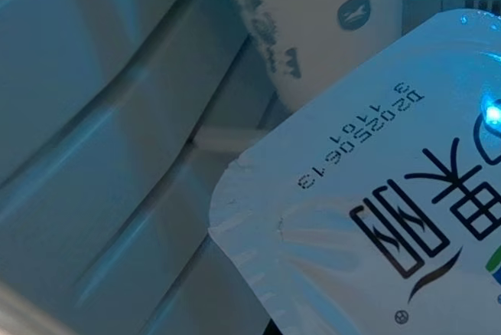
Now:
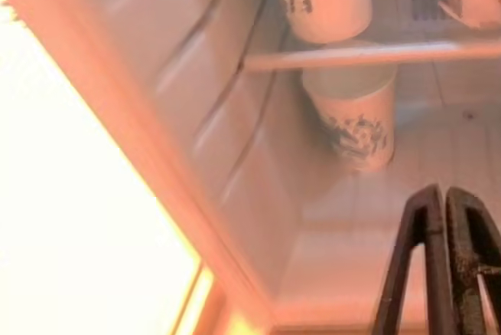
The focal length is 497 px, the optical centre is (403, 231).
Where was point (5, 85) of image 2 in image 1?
hidden
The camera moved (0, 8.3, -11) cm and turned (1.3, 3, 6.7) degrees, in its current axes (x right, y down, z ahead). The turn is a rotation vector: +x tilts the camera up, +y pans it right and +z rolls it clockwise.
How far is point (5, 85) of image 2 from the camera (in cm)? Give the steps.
Match in image 1: hidden, so can't triangulate
Depth ≈ 72.6 cm
